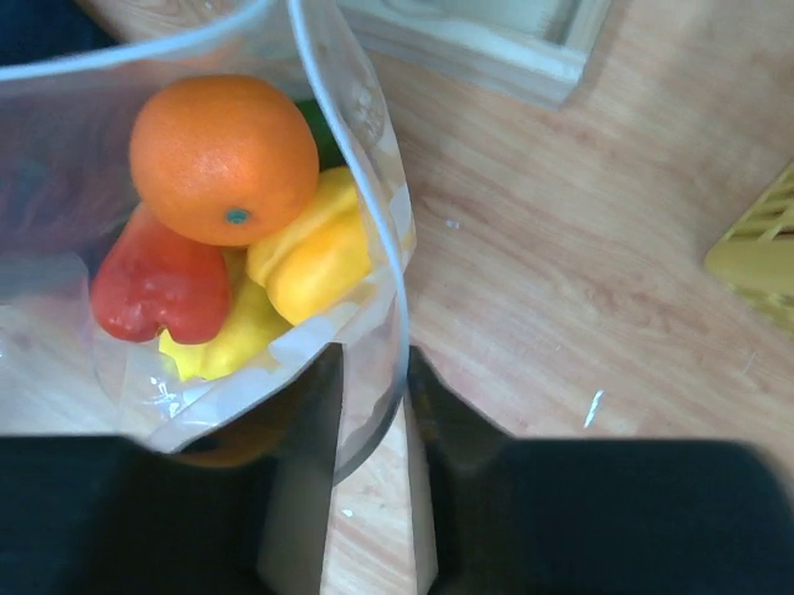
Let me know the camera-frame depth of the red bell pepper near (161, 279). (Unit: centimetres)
It's about 21.9 centimetres away.
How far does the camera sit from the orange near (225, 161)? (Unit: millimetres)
Close to 180 millimetres.
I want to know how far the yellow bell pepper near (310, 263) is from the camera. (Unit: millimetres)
234 millimetres from the camera.
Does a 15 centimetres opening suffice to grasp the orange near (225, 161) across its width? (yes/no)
yes
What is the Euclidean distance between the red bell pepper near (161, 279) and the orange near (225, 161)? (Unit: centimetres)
Straight line: 7.2 centimetres.
